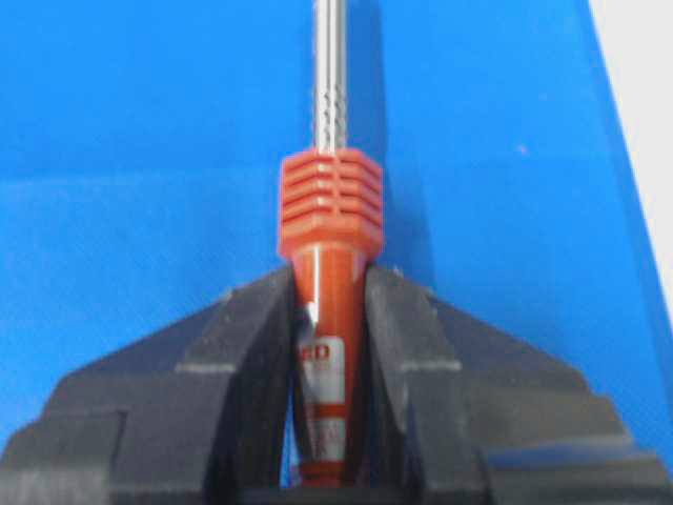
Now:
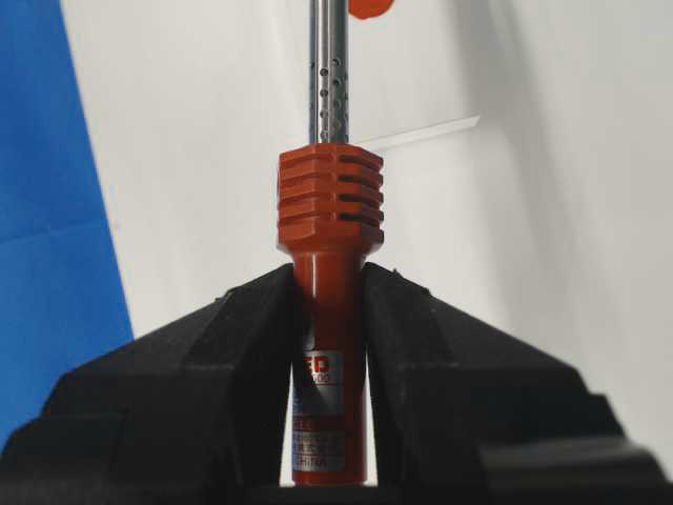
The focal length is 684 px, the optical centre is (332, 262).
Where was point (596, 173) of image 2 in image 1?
out of view
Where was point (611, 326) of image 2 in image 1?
out of view
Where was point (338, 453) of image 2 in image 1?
moved
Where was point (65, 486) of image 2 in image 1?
on the gripper
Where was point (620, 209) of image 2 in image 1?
out of view
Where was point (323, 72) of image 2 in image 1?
moved
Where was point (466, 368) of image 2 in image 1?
on the gripper
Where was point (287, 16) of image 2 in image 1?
out of view
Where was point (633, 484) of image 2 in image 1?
on the gripper
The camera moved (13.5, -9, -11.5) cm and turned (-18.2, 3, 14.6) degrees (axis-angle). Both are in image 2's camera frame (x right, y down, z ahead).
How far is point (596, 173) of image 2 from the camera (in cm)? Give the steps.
Same point in image 1: out of view, so can't triangulate
Estimated depth ≈ 23.7 cm
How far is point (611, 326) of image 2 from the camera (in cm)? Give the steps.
Same point in image 1: out of view, so can't triangulate
Estimated depth ≈ 23.4 cm
